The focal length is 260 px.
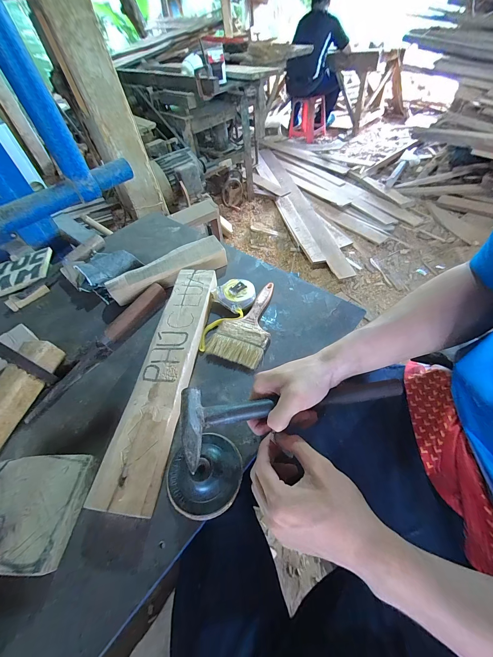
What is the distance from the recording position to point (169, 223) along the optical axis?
2.305ft

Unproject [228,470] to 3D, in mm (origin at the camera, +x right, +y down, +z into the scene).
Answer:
(-22, 170, 318)

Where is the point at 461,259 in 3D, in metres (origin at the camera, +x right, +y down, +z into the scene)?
(1.282, -0.410, 1.574)

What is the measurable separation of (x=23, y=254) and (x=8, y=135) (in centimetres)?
28.5

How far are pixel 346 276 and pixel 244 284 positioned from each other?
1.294m

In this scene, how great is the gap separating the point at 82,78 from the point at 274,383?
1.134 metres

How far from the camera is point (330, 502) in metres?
0.232

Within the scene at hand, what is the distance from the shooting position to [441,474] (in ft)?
0.966

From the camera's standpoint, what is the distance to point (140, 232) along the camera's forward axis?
2.269 ft

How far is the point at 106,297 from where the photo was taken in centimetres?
54.2

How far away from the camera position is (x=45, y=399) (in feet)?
1.320

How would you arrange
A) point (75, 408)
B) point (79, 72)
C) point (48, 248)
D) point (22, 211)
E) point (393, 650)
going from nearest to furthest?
point (393, 650) → point (22, 211) → point (75, 408) → point (48, 248) → point (79, 72)

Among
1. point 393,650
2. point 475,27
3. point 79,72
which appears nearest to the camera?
point 393,650

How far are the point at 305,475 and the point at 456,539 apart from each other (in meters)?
0.171

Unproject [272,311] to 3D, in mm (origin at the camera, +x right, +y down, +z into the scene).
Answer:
(48, -31, 485)

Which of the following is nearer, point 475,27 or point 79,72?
point 79,72

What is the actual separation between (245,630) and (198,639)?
0.054 m

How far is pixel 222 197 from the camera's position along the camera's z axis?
1.990m

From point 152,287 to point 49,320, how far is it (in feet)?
0.722

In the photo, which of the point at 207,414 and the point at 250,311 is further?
the point at 250,311

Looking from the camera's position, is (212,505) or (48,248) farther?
(48,248)

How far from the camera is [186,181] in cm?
135.2

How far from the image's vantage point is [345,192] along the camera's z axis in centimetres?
214.3
